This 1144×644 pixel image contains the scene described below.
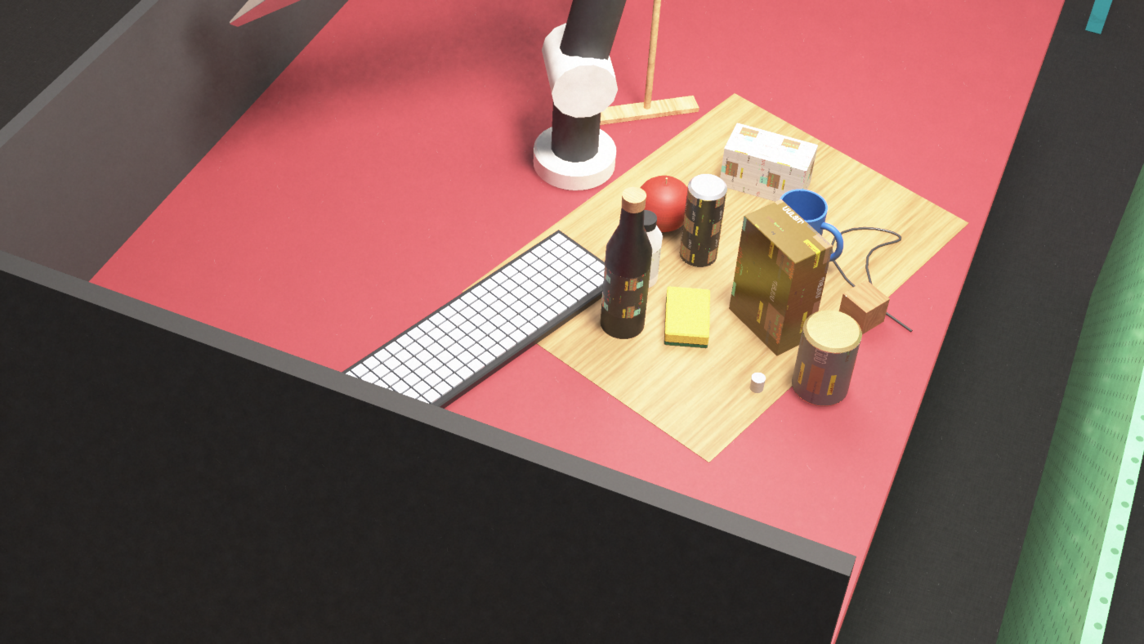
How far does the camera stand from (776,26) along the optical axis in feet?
8.538

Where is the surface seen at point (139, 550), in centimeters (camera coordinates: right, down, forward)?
(-44.5, 23.5, 161.4)

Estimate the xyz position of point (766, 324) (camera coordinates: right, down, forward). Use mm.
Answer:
(258, 4, 2075)

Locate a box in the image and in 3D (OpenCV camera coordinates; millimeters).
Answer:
(766,163), at (280, -228, 2255)

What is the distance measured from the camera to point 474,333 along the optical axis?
2.070 m

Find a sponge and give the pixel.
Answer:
(687,317)

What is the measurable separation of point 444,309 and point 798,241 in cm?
47.8

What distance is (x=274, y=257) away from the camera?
2.178m

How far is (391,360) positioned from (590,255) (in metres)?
0.333

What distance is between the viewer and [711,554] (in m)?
1.226

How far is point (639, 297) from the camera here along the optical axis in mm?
2046

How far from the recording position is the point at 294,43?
8.116 feet

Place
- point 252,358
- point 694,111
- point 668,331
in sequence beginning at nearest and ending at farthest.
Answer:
point 252,358
point 668,331
point 694,111

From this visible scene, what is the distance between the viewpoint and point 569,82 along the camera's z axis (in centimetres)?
216.2

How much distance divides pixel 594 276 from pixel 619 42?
56.3cm

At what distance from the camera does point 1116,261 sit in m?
2.900

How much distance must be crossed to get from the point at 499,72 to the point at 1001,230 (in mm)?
1456

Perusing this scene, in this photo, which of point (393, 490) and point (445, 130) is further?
point (445, 130)

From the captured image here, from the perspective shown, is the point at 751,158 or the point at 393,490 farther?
the point at 751,158
